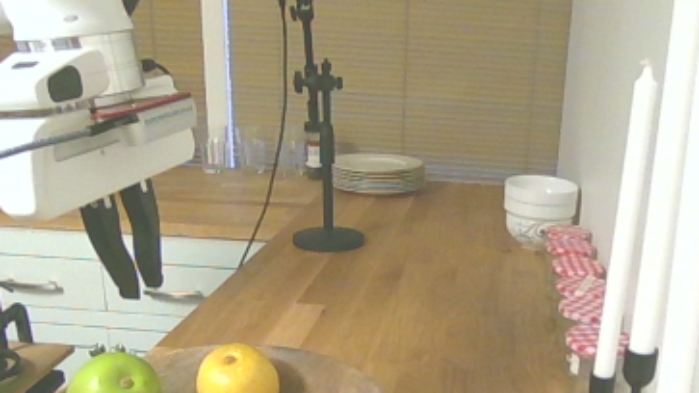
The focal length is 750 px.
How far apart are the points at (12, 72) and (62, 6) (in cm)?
6.0
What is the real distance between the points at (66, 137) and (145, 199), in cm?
10.1
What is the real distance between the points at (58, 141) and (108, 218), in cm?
8.0
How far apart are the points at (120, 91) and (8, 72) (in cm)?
7.6
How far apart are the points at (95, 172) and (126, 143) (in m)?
0.04
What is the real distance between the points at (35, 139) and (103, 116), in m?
0.07
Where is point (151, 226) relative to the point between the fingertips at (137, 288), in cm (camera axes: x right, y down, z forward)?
1.4, -5.5, -0.4
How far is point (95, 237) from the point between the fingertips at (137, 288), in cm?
6.3
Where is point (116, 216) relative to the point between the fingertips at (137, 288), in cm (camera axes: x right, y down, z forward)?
0.0, -6.1, -4.5
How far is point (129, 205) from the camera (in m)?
0.65
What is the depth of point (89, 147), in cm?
59.0
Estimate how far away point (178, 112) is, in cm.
68.7
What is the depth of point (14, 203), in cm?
54.5
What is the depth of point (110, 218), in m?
0.62
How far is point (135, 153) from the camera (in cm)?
63.8
